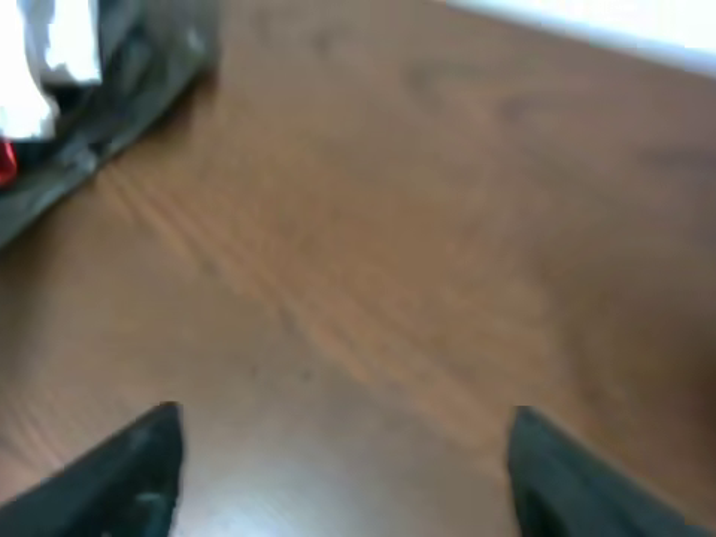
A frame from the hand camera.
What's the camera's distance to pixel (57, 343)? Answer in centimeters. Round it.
Roughly 38 cm
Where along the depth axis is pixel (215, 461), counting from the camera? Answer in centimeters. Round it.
Roughly 32 cm
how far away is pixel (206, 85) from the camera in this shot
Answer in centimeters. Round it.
Roughly 48 cm
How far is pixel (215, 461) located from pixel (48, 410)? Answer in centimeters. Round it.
Roughly 15 cm
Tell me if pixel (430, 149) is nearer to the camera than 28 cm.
No
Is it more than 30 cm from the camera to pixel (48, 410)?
Yes
